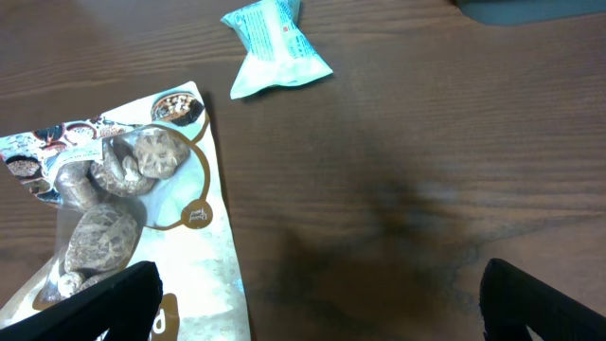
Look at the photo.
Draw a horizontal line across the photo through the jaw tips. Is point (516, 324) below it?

Yes

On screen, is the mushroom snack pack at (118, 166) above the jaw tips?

Yes

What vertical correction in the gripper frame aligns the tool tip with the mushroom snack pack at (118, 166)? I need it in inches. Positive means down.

0.9

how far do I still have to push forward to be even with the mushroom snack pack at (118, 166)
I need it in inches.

5.3

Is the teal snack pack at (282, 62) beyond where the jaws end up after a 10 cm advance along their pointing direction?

Yes

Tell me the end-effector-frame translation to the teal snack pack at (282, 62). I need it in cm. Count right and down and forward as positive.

(-1.9, -4.0, 19.9)

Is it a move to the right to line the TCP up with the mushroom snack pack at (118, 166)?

No

